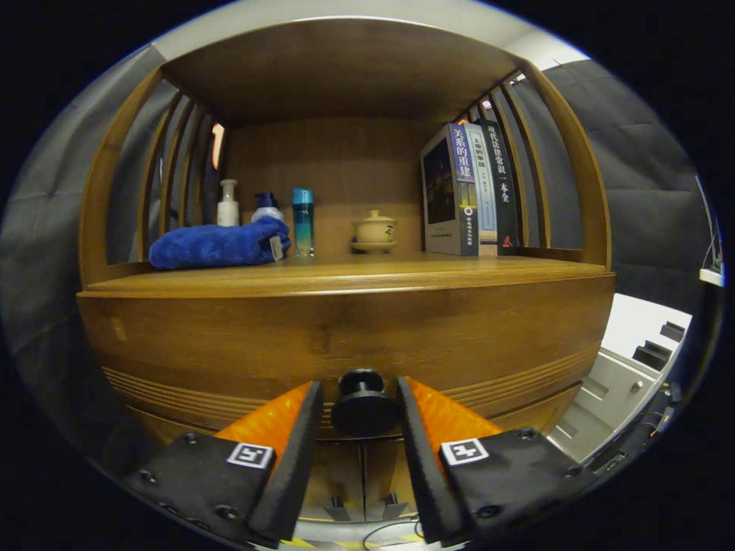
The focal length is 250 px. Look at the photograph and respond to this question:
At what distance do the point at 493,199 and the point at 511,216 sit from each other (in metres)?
0.045

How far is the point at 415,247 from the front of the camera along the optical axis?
0.542m

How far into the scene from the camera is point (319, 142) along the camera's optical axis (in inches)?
19.76

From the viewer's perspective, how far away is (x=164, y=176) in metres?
0.278

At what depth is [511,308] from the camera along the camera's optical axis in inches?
6.32

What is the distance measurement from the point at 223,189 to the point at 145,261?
0.275 meters

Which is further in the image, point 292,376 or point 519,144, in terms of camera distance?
point 519,144

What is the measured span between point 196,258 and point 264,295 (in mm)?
200

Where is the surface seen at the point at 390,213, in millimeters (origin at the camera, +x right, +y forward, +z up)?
(52, 534, 157)

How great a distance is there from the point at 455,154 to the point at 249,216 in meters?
0.442

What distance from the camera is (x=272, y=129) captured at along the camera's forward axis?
0.486 m

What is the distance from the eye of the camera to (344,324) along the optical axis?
0.153m

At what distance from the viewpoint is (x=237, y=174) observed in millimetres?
494

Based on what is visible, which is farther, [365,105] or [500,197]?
[365,105]

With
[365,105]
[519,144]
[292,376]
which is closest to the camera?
[292,376]

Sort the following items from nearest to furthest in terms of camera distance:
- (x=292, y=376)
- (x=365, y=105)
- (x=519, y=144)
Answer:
(x=292, y=376) < (x=519, y=144) < (x=365, y=105)

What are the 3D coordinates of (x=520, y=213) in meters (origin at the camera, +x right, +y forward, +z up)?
(0.248, 0.341, 0.118)

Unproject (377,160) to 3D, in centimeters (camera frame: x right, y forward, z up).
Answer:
(2.4, 51.8, 30.3)

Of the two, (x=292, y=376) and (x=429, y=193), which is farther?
(x=429, y=193)

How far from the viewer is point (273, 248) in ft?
1.107

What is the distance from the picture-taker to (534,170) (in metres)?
0.287

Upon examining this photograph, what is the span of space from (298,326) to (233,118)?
0.617 meters

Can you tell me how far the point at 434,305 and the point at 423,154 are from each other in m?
0.443
